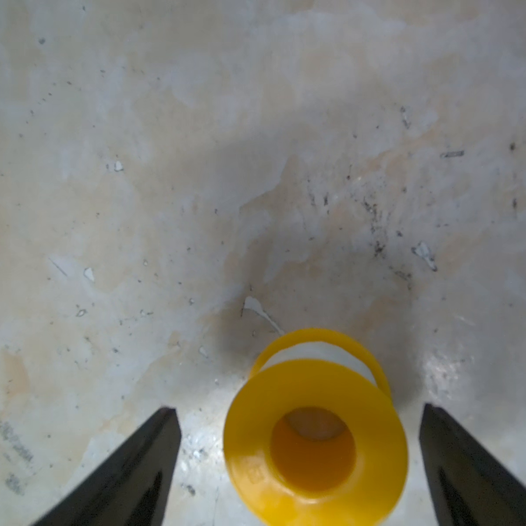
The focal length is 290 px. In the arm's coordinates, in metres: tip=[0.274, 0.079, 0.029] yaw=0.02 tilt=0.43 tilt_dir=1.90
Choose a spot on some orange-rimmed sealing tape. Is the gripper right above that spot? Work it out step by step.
Orange-rimmed sealing tape: pixel (335, 481)
Spot straight below the gripper: (289, 425)
Gap right in the image ≈ 0.015 m
Gap up in the image ≈ -0.016 m
Image right, in the arm's axes = (cos(yaw), sin(yaw)) = (cos(0.02), sin(0.02)) = (1.000, 0.020)
Image up, in the arm's axes = (-sin(yaw), cos(yaw)) = (-0.020, 1.000)
Move = gap right * image right + gap up * image up = 0.015 * (1.000, 0.020) + (-0.016) * (-0.020, 1.000) = (0.015, -0.016) m
Target = tip + move = (0.274, 0.079) + (0.015, -0.016) = (0.289, 0.063) m
Distance to move = sqrt(0.015^2 + (-0.016)^2) = 0.022 m
Lined up (within 0.02 m)? 0.022 >= 0.02, so no
